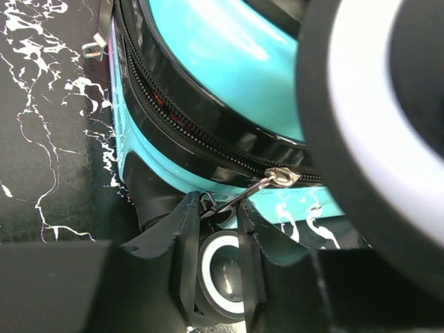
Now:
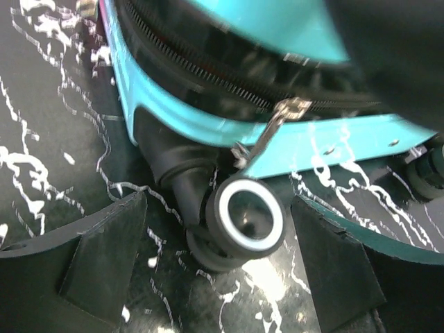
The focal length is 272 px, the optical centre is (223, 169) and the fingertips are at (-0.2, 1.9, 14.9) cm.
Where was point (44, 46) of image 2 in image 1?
[17, 70]
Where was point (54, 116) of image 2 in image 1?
[4, 143]
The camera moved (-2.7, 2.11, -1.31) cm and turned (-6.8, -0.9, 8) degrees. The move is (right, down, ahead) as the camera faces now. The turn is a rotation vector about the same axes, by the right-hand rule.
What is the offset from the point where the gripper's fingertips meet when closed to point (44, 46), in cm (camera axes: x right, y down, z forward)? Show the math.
Same point in image 1: (17, 70)
Lens distortion: small
With the camera's turn undone = (17, 70) rotated by (6.8, 0.9, -8) degrees = (0, 64)
Parallax in x = 0 − 44 = -44 px
Pixels from centre = 0 − 223 = -223 px
Depth = (focal length × move right − pixels from centre × move ahead) ÷ parallax = (272 × (-2.7) − (-223) × (-1.31)) ÷ (-44) = (-734.4 − 292.13) ÷ (-44) = -1026.53 ÷ (-44) = 23.3 cm
Right of the camera ≈ -15.5 cm
Down from the camera ≈ -10.7 cm
Offset = (right, down, depth) − fingertips = (-15.5, -10.7, 23.3) − (-0.2, 1.9, 14.9) = (-15.3, -12.6, 8.4) cm
Would the fingertips close on that exact spot? no
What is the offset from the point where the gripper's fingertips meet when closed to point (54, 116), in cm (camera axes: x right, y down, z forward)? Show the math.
Same point in image 1: (4, 143)
Lens distortion: small
With the camera's turn undone = (4, 143) rotated by (6.8, 0.9, -8) degrees = (5, 141)
Parallax in x = 5 − 54 = -49 px
Pixels from centre = 5 − 223 = -218 px
Depth = (focal length × move right − pixels from centre × move ahead) ÷ parallax = (272 × (-2.7) − (-218) × (-1.31)) ÷ (-49) = (-734.4 − 285.58) ÷ (-49) = -1019.98 ÷ (-49) = 20.8 cm
Right of the camera ≈ -13.1 cm
Down from the camera ≈ -4.0 cm
Offset = (right, down, depth) − fingertips = (-13.1, -4.0, 20.8) − (-0.2, 1.9, 14.9) = (-12.9, -5.9, 5.9) cm
Would the fingertips close on that exact spot? no
